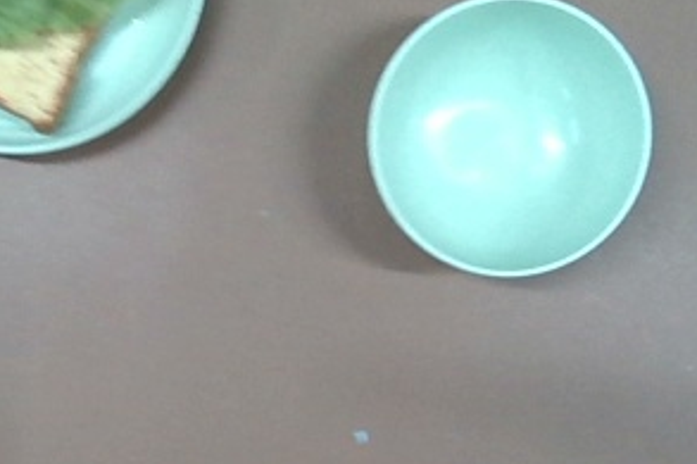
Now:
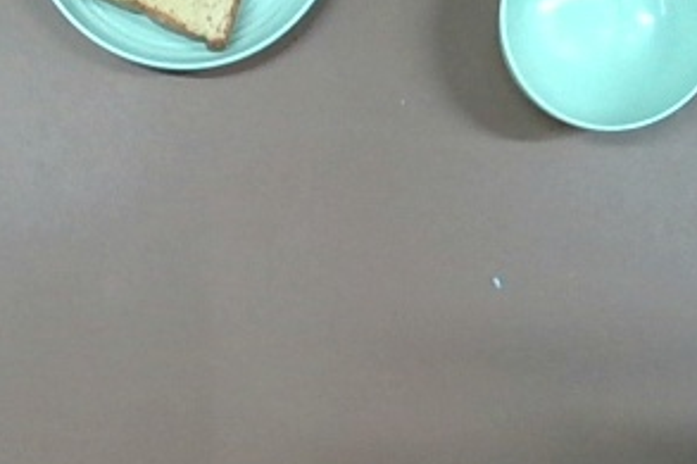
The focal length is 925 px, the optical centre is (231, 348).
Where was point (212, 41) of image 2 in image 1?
[37, 122]
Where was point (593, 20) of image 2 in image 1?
[494, 139]
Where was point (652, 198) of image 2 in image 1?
[553, 355]
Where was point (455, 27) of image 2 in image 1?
[332, 131]
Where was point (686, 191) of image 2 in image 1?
[594, 350]
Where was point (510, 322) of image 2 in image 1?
out of view
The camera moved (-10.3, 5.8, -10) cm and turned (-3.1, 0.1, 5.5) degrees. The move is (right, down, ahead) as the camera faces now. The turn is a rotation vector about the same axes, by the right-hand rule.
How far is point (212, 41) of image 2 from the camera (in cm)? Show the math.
In image 1: (37, 122)
Lens distortion: small
With the camera's turn undone = (37, 122) rotated by (3.1, -0.1, -5.5) degrees = (9, 88)
Disparity in x = 9 - 212 = -203 px
Pixels from centre = 9 - 231 = -222 px
Depth = (focal length * move right - pixels from centre * move ahead) / disparity = (925 * (-10.3) - (-222) * (-10)) / (-203) = (-9527.5 - 2220) / (-203) = -11747.5 / (-203) = 57.9 cm
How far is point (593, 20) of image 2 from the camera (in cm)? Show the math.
In image 1: (494, 139)
Lens distortion: small
With the camera's turn undone = (494, 139) rotated by (3.1, -0.1, -5.5) degrees = (472, 61)
Disparity in x = 472 - 593 = -121 px
Pixels from centre = 472 - 231 = 241 px
Depth = (focal length * move right - pixels from centre * move ahead) / disparity = (925 * (-10.3) - 241 * (-10)) / (-121) = (-9527.5 - (-2410)) / (-121) = -7117.5 / (-121) = 58.8 cm
